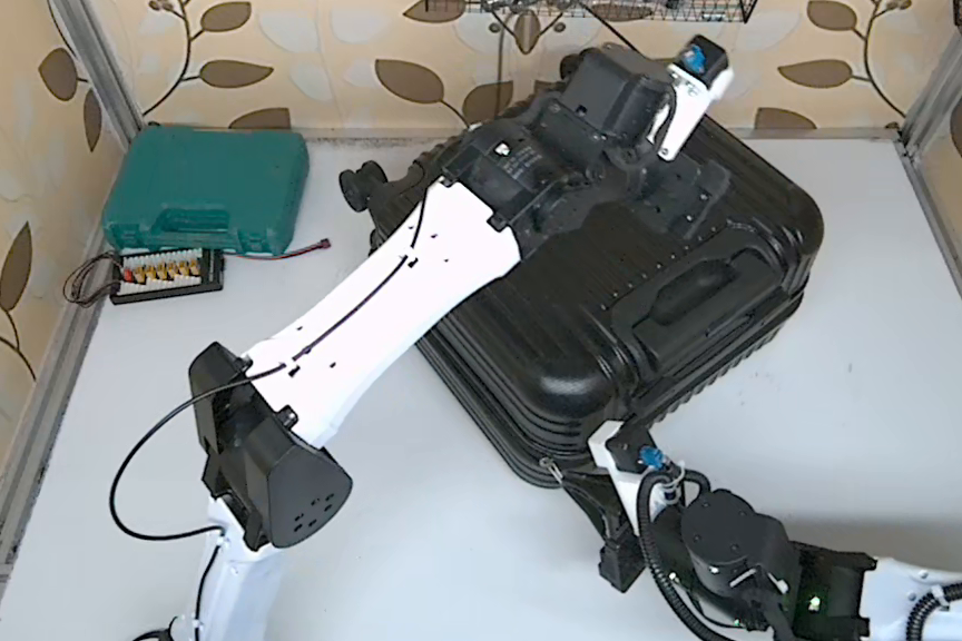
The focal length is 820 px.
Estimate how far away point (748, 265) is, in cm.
83.6
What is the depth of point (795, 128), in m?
1.269
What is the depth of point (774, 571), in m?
0.583
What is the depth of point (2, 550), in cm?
88.0
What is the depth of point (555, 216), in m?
0.524
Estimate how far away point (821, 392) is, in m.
0.962
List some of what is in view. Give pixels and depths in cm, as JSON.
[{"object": "small box of brass bits", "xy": [155, 272], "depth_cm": 105.7}, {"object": "green plastic tool case", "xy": [157, 197], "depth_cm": 107.8}]
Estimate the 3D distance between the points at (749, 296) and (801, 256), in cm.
8.0
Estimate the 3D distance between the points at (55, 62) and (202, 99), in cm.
21.3
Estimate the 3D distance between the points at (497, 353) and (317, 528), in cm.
27.6
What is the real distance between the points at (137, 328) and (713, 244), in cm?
71.3
